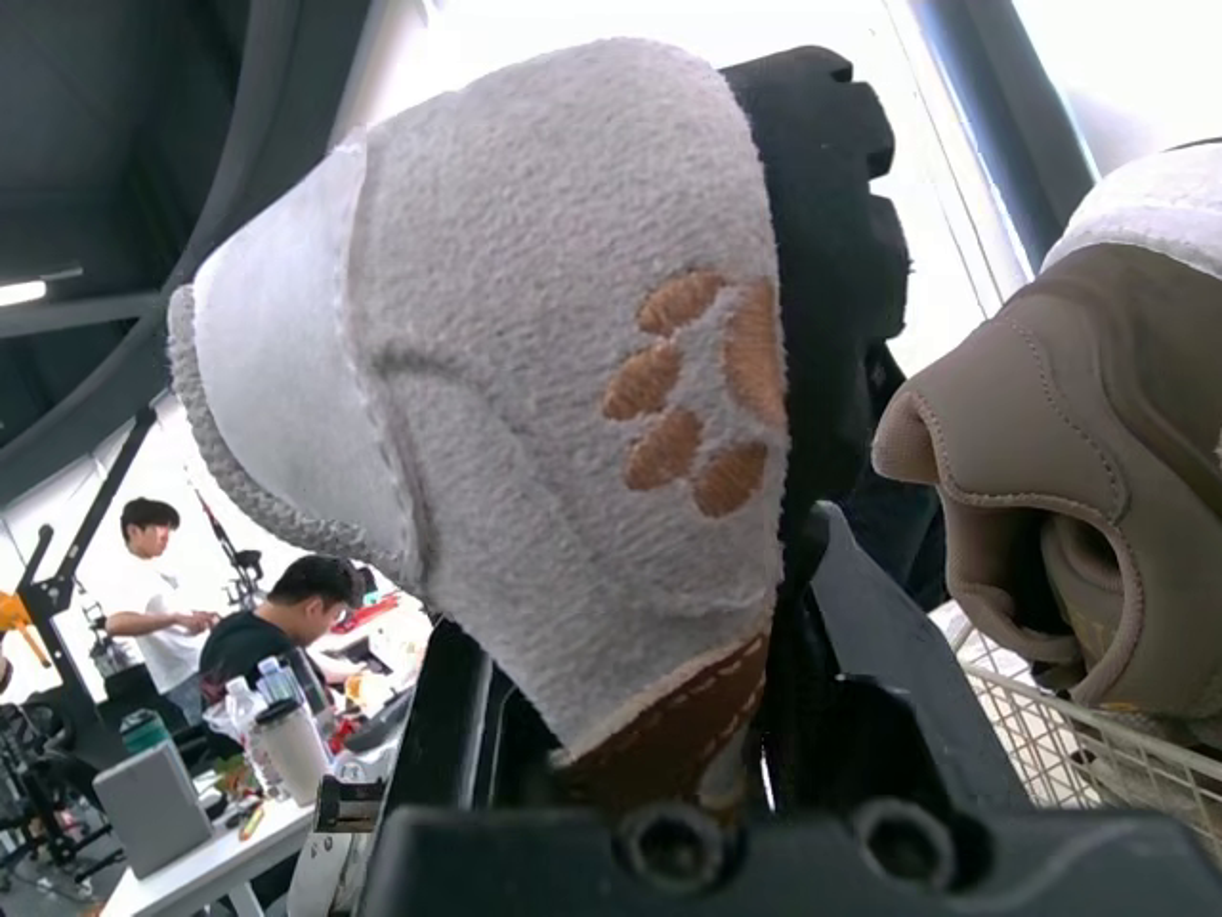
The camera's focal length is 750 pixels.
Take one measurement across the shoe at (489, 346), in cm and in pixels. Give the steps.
Real span: about 6.3 cm
Endpoints: (221, 247), (851, 480)
Apparent span = sqrt((851 - 221)^2 + (480 - 247)^2) = 672 px
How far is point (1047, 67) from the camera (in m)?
1.05
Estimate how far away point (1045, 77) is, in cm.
106.3
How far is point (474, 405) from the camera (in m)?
0.06
